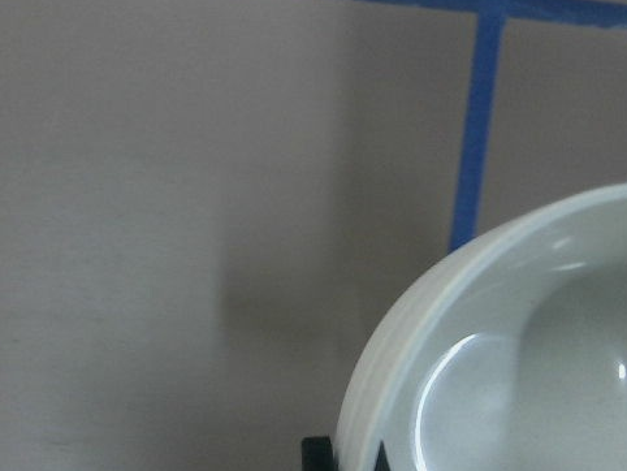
### Camera-to-point at <437, 256> range?
236 millimeters.

### The point at <42, 40> is how far from the camera?
212 millimeters.

### In the actual world, the point at <423, 86> is how far from the point at <437, 256>?
65 millimeters.

